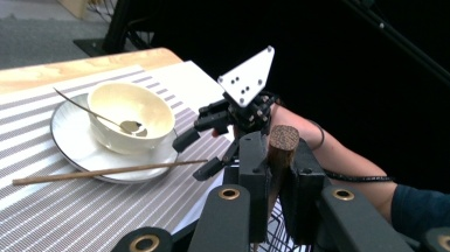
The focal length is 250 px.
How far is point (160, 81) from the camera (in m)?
0.581
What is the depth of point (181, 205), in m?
0.389
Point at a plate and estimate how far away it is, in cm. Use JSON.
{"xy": [88, 155], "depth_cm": 35.0}
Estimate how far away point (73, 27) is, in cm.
162.2
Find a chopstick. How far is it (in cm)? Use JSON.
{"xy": [42, 179], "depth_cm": 26.8}
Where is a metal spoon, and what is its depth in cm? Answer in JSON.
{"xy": [131, 126], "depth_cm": 39.8}
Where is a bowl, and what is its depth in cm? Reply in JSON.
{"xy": [123, 102], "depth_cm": 40.4}
